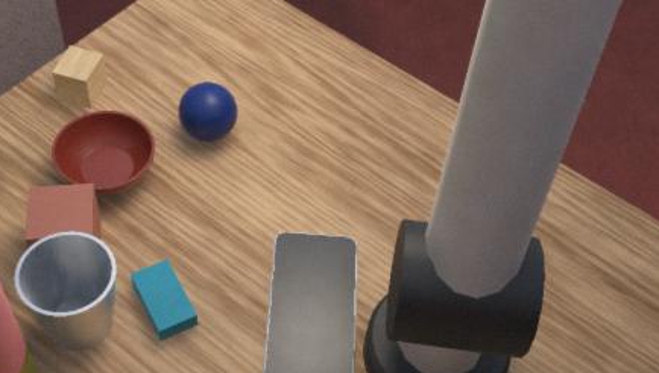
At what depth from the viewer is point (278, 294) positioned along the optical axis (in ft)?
2.437

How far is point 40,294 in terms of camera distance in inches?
27.20

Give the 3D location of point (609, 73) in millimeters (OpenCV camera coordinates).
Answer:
(624, -251, 1982)

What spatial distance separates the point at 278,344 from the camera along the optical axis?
2.343ft

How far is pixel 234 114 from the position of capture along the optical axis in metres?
0.826

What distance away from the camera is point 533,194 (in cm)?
53.2

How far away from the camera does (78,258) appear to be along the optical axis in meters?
0.697

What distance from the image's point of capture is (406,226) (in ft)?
2.025

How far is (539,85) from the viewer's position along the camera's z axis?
474 mm

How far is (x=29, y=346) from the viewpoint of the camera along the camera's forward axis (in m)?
0.702
